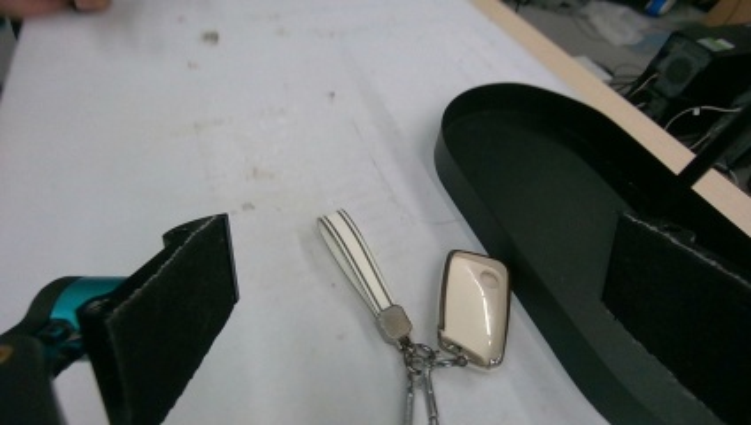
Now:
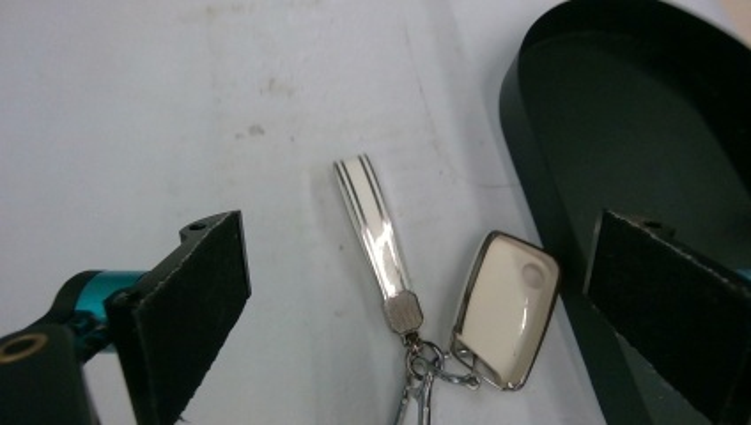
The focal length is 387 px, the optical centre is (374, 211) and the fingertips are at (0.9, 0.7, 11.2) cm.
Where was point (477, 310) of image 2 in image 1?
[452, 311]
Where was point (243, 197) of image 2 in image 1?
[244, 258]
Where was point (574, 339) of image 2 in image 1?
[534, 326]
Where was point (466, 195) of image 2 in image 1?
[424, 232]
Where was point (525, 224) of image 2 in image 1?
[474, 246]
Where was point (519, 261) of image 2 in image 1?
[476, 270]
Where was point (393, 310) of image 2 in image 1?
[386, 322]
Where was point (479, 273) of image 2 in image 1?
[447, 283]
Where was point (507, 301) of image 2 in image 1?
[474, 300]
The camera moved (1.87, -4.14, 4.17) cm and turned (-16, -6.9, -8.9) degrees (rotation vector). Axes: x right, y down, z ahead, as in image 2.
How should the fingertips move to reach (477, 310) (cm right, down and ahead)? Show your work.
Match in image 1: (452, 311)
Lens distortion: small
With the camera's turn undone = (452, 311) rotated by (16, 6.9, 8.9) degrees = (490, 217)
Shift in y = 217 - 310 = -93 px
Pixels from centre = 217 - 211 = 6 px
Depth = (focal length * move down - pixels from centre * move ahead) / shift = (387 * (-4.14) - 6 * 4.17) / (-93) = (-1602.18 - 25.02) / (-93) = -1627.2 / (-93) = 17.5 cm
Right of the camera = (x - centre x) * depth / focal length = (477 - 374) * 17.5 / 387 = 4.7 cm
Down from the camera = (y - centre y) * depth / focal length = (310 - 211) * 17.5 / 387 = 4.5 cm
Offset = (right, down, depth) - fingertips = (4.7, 4.5, 17.5) - (0.9, 0.7, 11.2) = (3.8, 3.8, 6.3) cm
Would closing now pinch that exact spot? no
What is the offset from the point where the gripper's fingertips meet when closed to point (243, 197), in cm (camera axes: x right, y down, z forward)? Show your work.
Match in image 1: (244, 258)
Lens distortion: small
With the camera's turn undone = (244, 258) rotated by (16, 6.9, 8.9) degrees = (296, 133)
Shift in y = 133 - 197 = -64 px
Pixels from centre = 133 - 211 = -78 px
Depth = (focal length * move down - pixels from centre * move ahead) / shift = (387 * (-4.14) - (-78) * 4.17) / (-64) = (-1602.18 - (-325.26)) / (-64) = -1276.92 / (-64) = 20.0 cm
Right of the camera = (x - centre x) * depth / focal length = (243 - 374) * 20.0 / 387 = -6.8 cm
Down from the camera = (y - centre y) * depth / focal length = (197 - 211) * 20.0 / 387 = -0.7 cm
Offset = (right, down, depth) - fingertips = (-6.8, -0.7, 20.0) - (0.9, 0.7, 11.2) = (-7.7, -1.4, 8.8) cm
Would closing now pinch that exact spot? no
